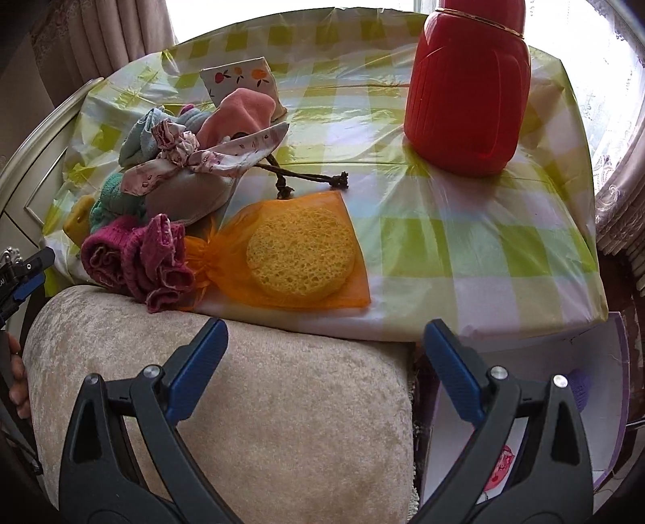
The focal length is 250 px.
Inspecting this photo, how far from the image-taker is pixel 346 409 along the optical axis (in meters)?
0.105

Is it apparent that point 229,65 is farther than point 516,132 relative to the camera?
Yes

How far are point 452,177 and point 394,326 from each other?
6.57 inches

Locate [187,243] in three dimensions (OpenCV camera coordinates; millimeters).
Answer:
(-103, -6, 164)

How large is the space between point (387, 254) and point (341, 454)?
138 mm

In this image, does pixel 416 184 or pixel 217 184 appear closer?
pixel 217 184

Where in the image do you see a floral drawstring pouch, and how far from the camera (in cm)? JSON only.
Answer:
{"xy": [190, 177], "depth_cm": 18.5}

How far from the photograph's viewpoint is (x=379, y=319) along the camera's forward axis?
0.510ft

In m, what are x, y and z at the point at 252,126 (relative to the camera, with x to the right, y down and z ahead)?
(-0.080, -0.134, 0.237)

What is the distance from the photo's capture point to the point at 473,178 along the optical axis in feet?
0.724

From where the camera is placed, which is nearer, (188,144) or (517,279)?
(517,279)

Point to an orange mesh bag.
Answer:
(299, 257)

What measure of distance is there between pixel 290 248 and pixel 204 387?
11.2cm

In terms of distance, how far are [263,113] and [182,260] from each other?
19.7cm

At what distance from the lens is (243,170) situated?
16.4 centimetres

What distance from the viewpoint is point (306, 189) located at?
0.227 metres

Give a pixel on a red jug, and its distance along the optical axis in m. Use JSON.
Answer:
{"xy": [467, 84], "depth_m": 0.148}

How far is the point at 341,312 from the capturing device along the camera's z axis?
0.160 metres

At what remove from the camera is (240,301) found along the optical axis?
0.538 feet

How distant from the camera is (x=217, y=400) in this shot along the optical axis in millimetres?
93
